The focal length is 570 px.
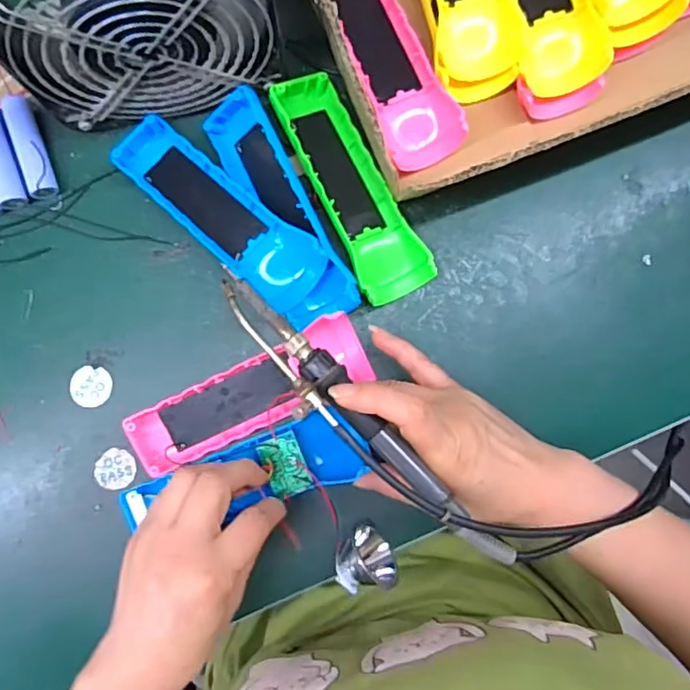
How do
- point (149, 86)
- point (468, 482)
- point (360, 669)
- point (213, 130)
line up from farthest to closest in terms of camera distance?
1. point (213, 130)
2. point (149, 86)
3. point (468, 482)
4. point (360, 669)

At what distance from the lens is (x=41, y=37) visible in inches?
11.04

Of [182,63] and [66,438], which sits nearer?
[182,63]

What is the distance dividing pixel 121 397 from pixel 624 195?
1.198 ft

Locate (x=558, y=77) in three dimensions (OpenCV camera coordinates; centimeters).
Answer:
(13.4, -16.8, 35.5)

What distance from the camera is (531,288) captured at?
383 millimetres

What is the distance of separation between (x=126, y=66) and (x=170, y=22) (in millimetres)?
44

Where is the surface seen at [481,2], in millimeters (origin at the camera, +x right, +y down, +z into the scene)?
(84, -211, 349)

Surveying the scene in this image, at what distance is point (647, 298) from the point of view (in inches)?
15.07

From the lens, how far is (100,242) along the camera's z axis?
384mm

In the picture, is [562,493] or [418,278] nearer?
[562,493]

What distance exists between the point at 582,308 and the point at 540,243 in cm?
5.2

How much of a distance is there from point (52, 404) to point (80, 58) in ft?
0.70

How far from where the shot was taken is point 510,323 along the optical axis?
1.266 feet

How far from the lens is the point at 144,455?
360 mm

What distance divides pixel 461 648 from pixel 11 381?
0.32 metres

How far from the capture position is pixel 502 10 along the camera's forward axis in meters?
0.34

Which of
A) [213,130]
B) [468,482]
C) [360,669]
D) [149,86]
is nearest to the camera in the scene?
[360,669]

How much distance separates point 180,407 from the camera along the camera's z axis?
367 millimetres

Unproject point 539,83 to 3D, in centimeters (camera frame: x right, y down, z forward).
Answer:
(12.4, -16.6, 36.1)

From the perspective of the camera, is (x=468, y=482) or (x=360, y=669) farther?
(x=468, y=482)

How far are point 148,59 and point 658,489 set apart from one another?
1.247 feet

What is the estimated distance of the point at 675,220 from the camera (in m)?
0.38
